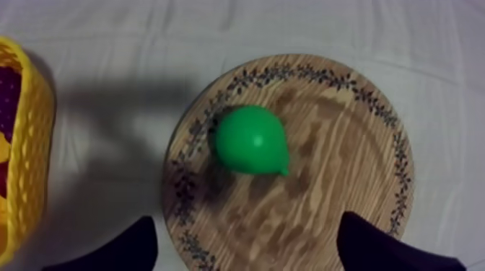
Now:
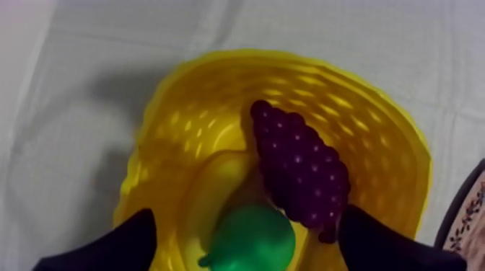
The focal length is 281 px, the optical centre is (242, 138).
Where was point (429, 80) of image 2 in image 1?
[133, 28]
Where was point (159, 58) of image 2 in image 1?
out of view
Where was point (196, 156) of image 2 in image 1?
out of view
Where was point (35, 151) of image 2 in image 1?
out of view
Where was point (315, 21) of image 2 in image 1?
[41, 12]
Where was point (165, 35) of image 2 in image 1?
out of view
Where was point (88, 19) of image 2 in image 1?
out of view
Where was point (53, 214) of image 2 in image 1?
out of view
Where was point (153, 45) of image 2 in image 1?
out of view
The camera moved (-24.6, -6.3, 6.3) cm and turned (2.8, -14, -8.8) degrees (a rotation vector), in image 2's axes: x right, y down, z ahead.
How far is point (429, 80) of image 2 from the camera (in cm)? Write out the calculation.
In image 1: (133, 28)
Lens distortion: too large to triangulate
Estimated depth ≈ 26.0 cm
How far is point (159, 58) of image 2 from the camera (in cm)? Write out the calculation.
In image 1: out of view, so can't triangulate
Estimated depth ≈ 28.7 cm
